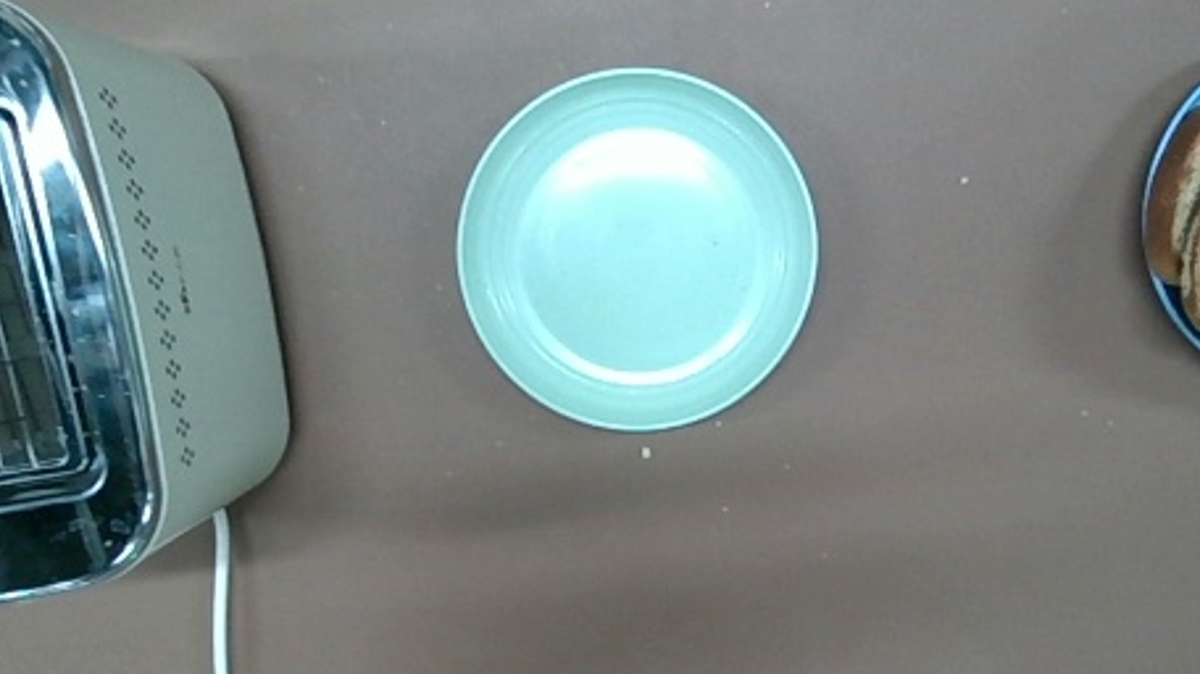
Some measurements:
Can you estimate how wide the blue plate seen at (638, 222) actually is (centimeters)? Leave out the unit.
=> 19.8
